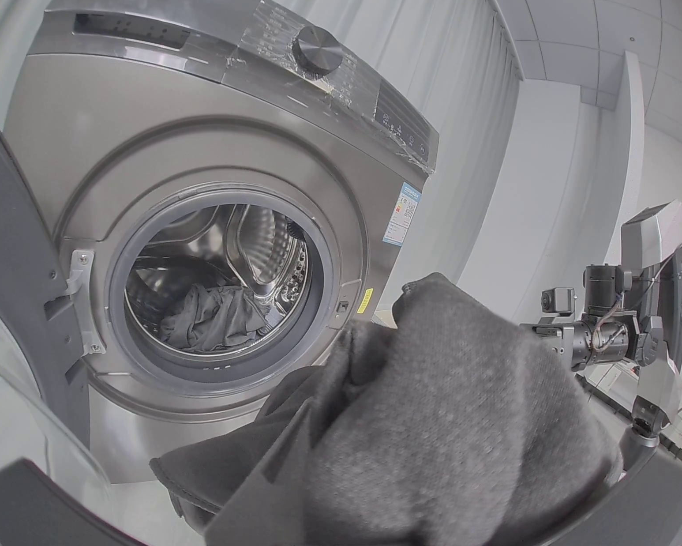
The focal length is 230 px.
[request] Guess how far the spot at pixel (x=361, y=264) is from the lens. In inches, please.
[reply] 15.6 inches
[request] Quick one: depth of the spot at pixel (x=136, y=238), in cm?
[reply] 17.5 centimeters
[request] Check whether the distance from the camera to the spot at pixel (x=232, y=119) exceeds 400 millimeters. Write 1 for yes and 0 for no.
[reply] 0
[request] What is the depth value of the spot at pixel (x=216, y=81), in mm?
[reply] 157 millimeters
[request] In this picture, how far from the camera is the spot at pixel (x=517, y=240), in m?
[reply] 1.967 meters
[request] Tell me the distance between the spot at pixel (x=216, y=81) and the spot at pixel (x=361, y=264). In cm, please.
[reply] 32.5 centimeters
